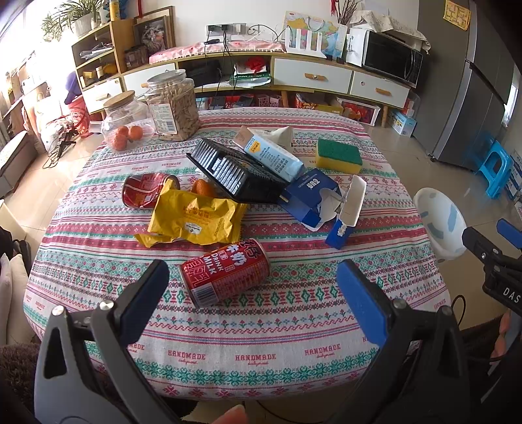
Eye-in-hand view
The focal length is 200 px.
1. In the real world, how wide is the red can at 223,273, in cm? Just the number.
4.9
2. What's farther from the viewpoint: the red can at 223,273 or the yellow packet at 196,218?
yellow packet
